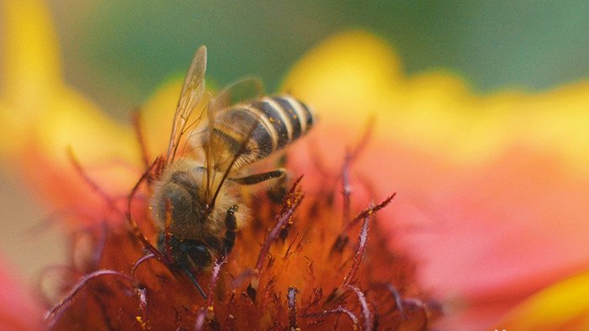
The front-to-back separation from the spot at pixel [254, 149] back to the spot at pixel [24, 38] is 1 in.
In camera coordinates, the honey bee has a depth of 2 in.
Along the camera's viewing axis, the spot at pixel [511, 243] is 3 in out.
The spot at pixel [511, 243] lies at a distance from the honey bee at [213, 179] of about 1 in.
